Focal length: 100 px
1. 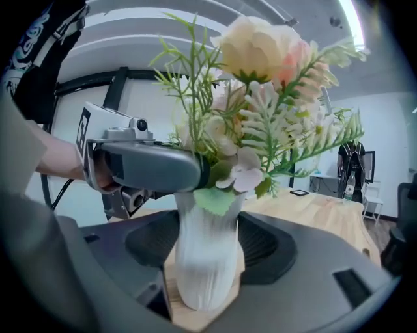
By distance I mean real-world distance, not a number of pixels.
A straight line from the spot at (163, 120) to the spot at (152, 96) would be 257 mm long.
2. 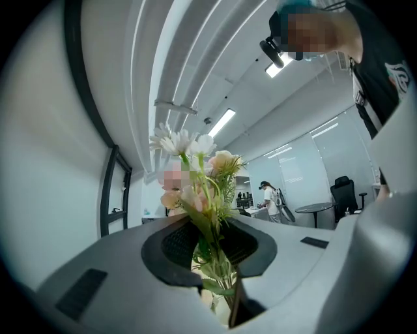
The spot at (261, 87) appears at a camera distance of 1866 mm.
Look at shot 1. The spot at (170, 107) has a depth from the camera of 773 mm.
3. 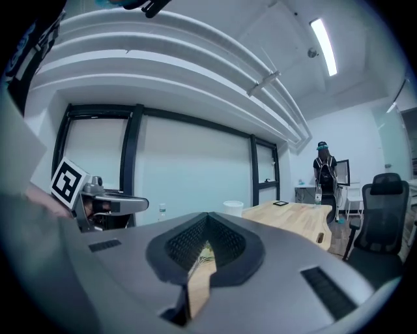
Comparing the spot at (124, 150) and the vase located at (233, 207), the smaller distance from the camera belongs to the vase located at (233, 207).
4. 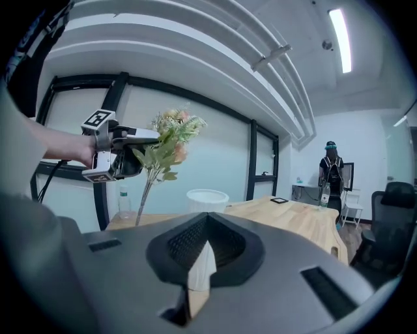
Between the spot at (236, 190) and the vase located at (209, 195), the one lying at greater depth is the spot at (236, 190).
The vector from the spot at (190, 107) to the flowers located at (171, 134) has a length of 930 mm.
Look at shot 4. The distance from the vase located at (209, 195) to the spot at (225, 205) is 41 mm.
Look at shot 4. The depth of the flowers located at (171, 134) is 209 mm.
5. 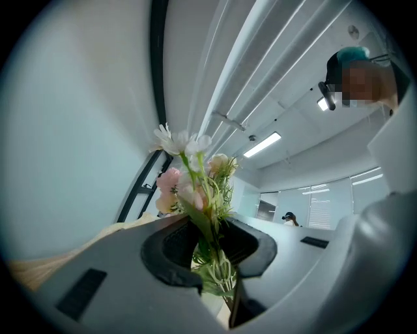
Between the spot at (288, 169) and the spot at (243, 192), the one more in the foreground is the spot at (288, 169).
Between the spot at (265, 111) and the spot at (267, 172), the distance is 2827 mm.
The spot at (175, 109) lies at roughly 891 mm from the camera.
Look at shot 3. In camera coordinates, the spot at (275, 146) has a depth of 1990 mm.
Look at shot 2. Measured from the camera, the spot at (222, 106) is 2433 mm away.
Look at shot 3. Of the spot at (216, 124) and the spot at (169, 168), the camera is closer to the spot at (169, 168).
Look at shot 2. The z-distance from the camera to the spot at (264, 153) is 2938 mm.
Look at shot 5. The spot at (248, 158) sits 3971 mm from the camera.
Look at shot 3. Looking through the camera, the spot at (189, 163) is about 1108 mm away.
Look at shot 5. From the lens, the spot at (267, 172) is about 3914 mm away.
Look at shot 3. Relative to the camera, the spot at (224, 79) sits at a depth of 893 mm.
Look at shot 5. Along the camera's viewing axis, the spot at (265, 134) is 2551 mm out.
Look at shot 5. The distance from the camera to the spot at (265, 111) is 1966 mm.
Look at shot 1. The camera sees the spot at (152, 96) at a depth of 701 mm.
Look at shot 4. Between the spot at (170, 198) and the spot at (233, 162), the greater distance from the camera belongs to the spot at (233, 162).
